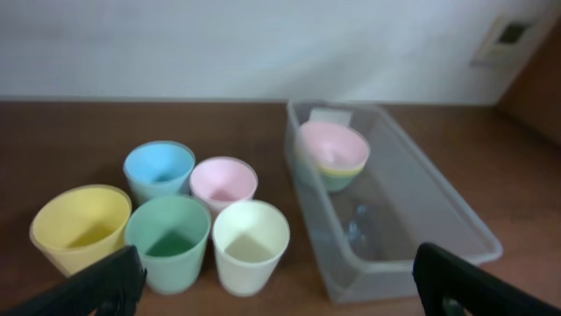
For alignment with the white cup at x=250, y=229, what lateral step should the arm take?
Probably 3.7 cm to the left.

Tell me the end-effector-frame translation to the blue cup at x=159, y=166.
The TCP reaches the blue cup at x=159, y=166 after a tool-frame translation of 16.0 cm to the left, 9.9 cm down and 25.5 cm forward.

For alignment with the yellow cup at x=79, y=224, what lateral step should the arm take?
Probably 21.2 cm to the left.

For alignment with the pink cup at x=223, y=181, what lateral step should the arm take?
Probably 7.6 cm to the left.

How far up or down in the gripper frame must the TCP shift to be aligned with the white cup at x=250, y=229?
The TCP, moving up or down in the gripper's frame to center on the white cup at x=250, y=229, needs to go 14.7 cm down.

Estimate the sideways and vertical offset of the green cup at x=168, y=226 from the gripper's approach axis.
Move 12.7 cm to the left and 13.7 cm down.

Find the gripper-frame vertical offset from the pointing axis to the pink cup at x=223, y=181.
The gripper's vertical error to the pink cup at x=223, y=181, expressed in its own frame, is 11.5 cm down.

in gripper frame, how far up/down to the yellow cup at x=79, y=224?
Shift 11.9 cm down.

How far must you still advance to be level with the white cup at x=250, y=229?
Roughly 19.0 cm ahead of the tips.

